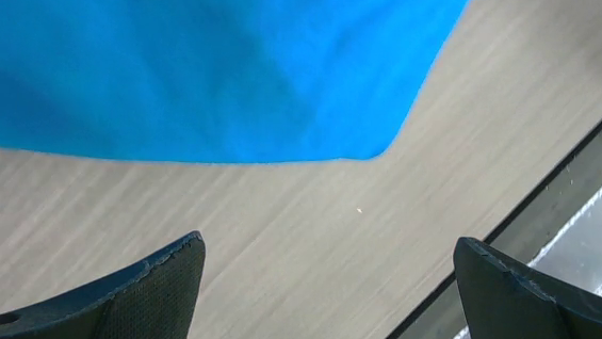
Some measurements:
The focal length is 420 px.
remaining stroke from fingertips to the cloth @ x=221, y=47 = 83mm
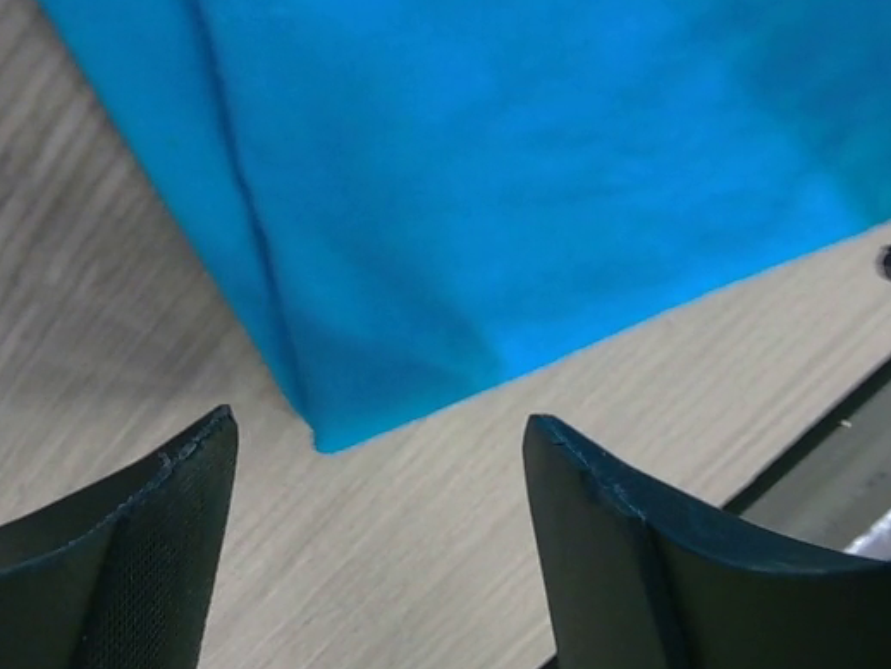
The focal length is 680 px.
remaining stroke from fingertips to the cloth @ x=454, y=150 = 31mm
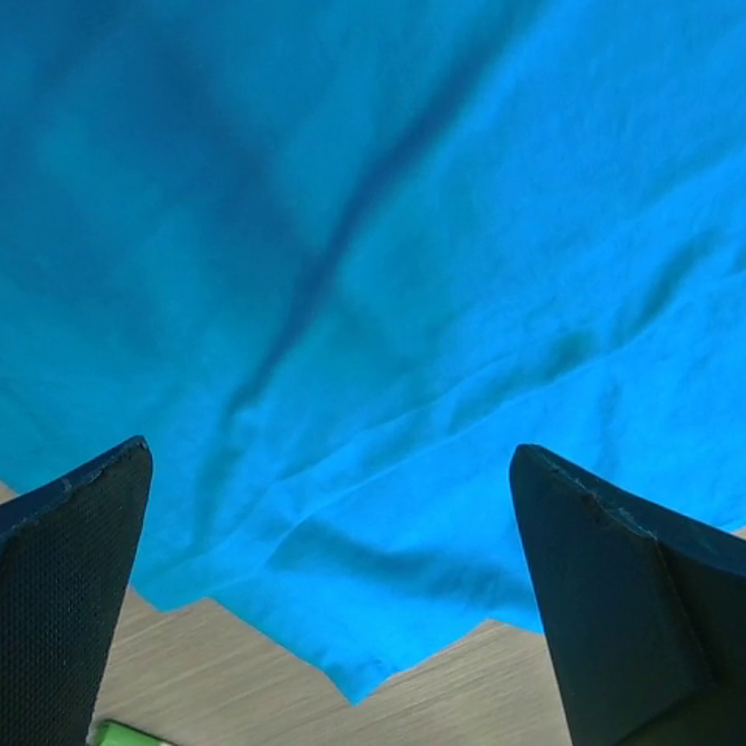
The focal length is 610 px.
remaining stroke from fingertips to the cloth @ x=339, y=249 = 47mm
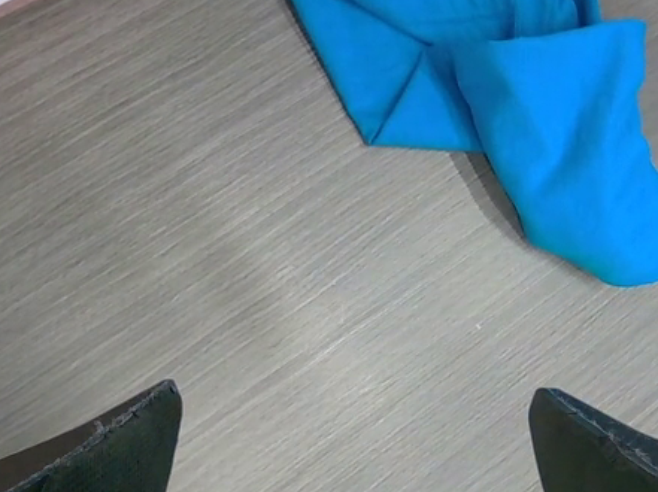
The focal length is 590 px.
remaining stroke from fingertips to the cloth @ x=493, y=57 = 264mm
